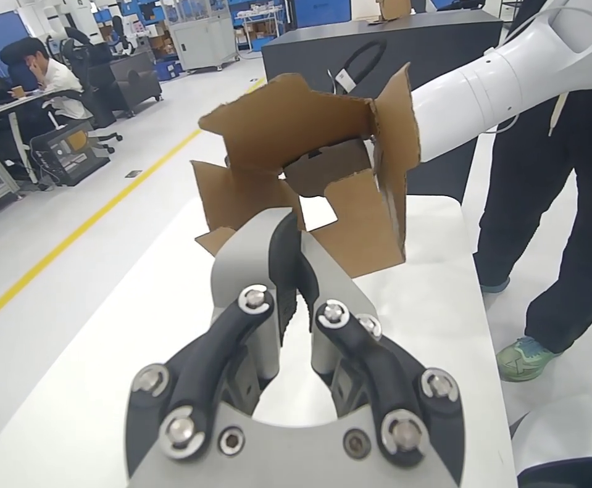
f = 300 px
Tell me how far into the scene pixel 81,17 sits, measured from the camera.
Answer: Around 317.8 cm.
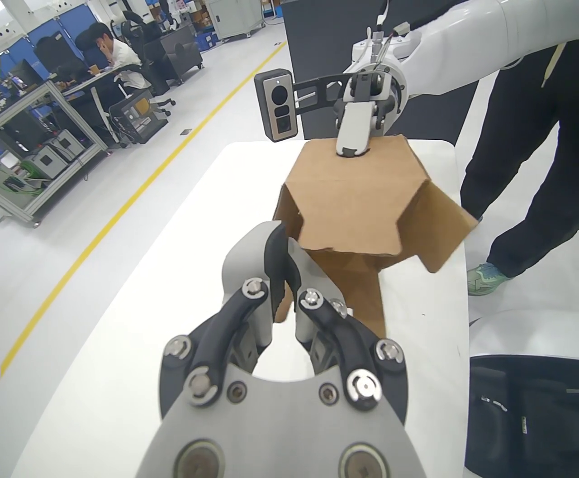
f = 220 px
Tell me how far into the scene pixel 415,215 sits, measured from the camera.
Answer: Around 12.0 cm.
